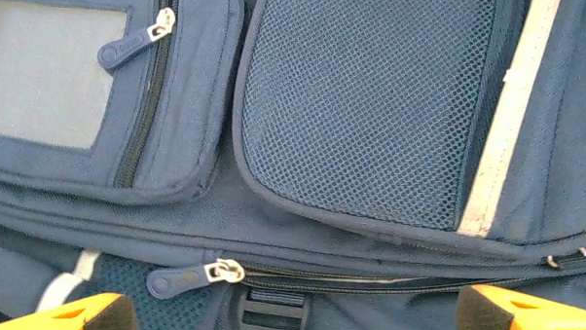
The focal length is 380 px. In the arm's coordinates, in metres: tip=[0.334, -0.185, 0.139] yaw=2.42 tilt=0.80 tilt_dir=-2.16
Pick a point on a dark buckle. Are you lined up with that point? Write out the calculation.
Dark buckle: at (270, 320)
Spot straight below the gripper: (312, 303)
Gap right in the picture ≈ -0.018 m
Gap up in the picture ≈ -0.007 m
Picture right, in the arm's axes = (cos(yaw), sin(yaw)) = (cos(2.42), sin(2.42)) = (-0.751, 0.661)
Picture up, in the arm's axes = (-sin(yaw), cos(yaw)) = (-0.661, -0.751)
Move = gap right * picture right + gap up * picture up = -0.018 * (-0.751, 0.661) + (-0.007) * (-0.661, -0.751) = (0.018, -0.007) m
New position = tip + move = (0.334, -0.185) + (0.018, -0.007) = (0.352, -0.192) m
Length of the move = sqrt(0.018^2 + (-0.007)^2) = 0.019 m
Lined up (within 0.02 m)? 0.019 < 0.02, so yes
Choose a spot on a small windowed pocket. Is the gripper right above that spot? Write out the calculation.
Small windowed pocket: at (54, 72)
Spot straight below the gripper: (312, 303)
Gap right in the picture ≈ -0.134 m
Gap up in the picture ≈ 0.113 m
Picture right, in the arm's axes = (cos(yaw), sin(yaw)) = (cos(2.42), sin(2.42)) = (-0.751, 0.661)
Picture up, in the arm's axes = (-sin(yaw), cos(yaw)) = (-0.661, -0.751)
Move = gap right * picture right + gap up * picture up = -0.134 * (-0.751, 0.661) + 0.113 * (-0.661, -0.751) = (0.026, -0.173) m
New position = tip + move = (0.334, -0.185) + (0.026, -0.173) = (0.360, -0.358) m
Length of the move = sqrt(0.026^2 + (-0.173)^2) = 0.175 m
Lined up (within 0.02 m)? 0.175 >= 0.02, so no
